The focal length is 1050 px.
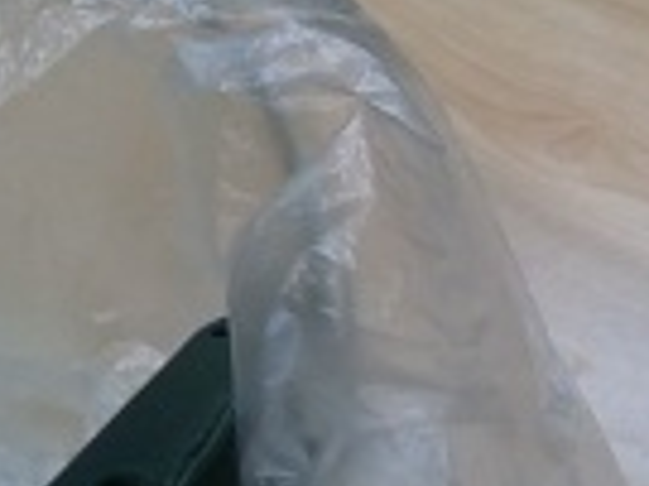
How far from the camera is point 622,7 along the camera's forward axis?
324 mm

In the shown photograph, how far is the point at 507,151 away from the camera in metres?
0.304

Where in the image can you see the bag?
(396, 445)

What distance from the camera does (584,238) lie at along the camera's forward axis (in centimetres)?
27.8

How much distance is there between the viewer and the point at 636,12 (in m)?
0.320
